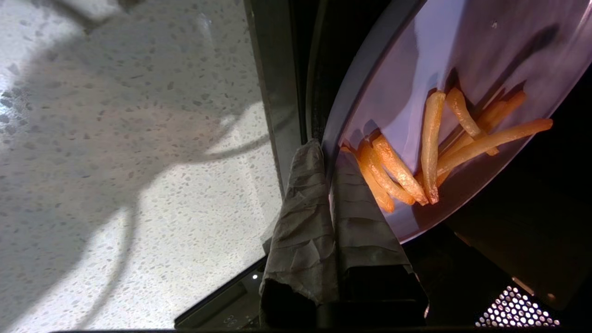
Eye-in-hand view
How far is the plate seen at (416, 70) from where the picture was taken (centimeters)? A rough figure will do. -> 14 cm
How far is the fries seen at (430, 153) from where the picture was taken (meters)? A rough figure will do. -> 0.17 m
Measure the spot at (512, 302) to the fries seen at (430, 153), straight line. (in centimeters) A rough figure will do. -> 13 cm
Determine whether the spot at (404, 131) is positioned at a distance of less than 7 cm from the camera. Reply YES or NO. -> NO
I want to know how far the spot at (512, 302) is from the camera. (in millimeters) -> 210 mm
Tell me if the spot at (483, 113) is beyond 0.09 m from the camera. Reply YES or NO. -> YES
